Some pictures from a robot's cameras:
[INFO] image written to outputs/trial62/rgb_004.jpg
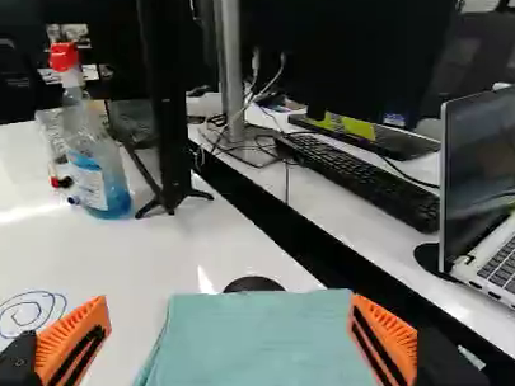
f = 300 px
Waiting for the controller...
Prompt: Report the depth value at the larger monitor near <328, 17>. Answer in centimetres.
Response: The depth at the larger monitor near <328, 17> is 60.5 centimetres.

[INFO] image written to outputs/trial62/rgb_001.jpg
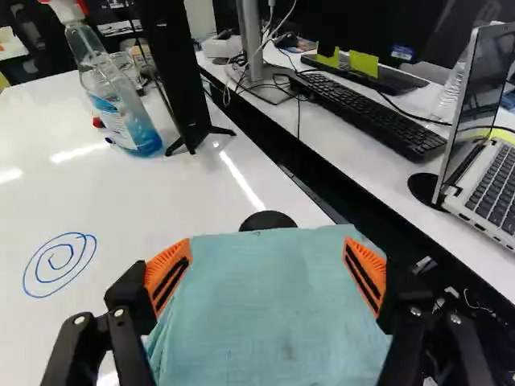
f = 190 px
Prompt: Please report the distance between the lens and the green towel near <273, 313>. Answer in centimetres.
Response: Along the camera's viewing axis, the green towel near <273, 313> is 20.0 centimetres out.

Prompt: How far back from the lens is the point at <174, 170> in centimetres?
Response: The distance from the camera to the point at <174, 170> is 36.4 centimetres.

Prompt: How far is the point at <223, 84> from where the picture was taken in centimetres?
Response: Seen from the camera, the point at <223, 84> lies at a depth of 61.9 centimetres.

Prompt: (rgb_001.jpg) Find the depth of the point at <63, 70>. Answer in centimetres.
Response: The point at <63, 70> sits 101.9 centimetres from the camera.

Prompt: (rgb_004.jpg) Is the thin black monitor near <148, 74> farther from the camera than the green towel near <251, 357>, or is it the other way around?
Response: Of the thin black monitor near <148, 74> and the green towel near <251, 357>, the more remote from the camera is the thin black monitor.

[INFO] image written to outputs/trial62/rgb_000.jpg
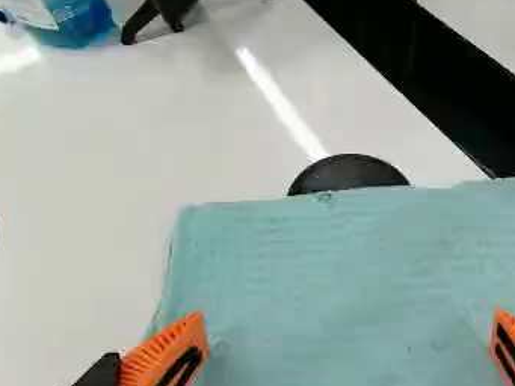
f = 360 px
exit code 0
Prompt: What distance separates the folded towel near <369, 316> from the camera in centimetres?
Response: The folded towel near <369, 316> is at a depth of 17.8 centimetres.

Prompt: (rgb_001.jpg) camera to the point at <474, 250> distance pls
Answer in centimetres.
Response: The z-distance from the camera to the point at <474, 250> is 25.4 centimetres.

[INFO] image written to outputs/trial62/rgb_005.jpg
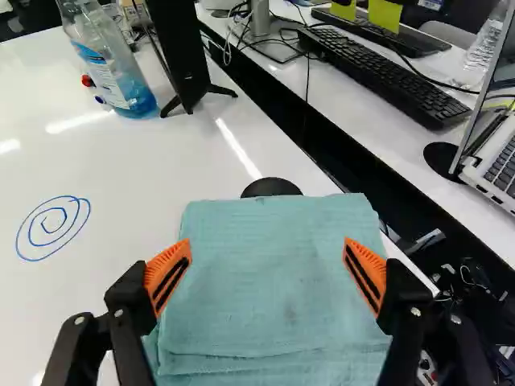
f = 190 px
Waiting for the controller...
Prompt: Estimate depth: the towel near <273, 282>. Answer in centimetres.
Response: Relative to the camera, the towel near <273, 282> sits at a depth of 19.1 centimetres.

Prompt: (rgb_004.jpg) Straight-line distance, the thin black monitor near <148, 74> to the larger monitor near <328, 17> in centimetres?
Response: Between the thin black monitor near <148, 74> and the larger monitor near <328, 17>, the distance is 37.9 centimetres.

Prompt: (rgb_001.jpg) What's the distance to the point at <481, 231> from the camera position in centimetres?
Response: The point at <481, 231> lies at roughly 27.1 centimetres from the camera.

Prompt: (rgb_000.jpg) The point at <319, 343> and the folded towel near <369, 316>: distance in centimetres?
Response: Between the point at <319, 343> and the folded towel near <369, 316>, the distance is 3.0 centimetres.

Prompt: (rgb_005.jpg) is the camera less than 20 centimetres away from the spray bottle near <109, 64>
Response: no

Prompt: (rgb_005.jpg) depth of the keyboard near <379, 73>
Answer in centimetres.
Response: From the lens, the keyboard near <379, 73> is about 39.2 centimetres away.

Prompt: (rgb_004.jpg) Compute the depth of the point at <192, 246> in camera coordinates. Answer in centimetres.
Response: Seen from the camera, the point at <192, 246> lies at a depth of 46.9 centimetres.

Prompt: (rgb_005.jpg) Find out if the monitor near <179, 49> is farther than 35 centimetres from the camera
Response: no

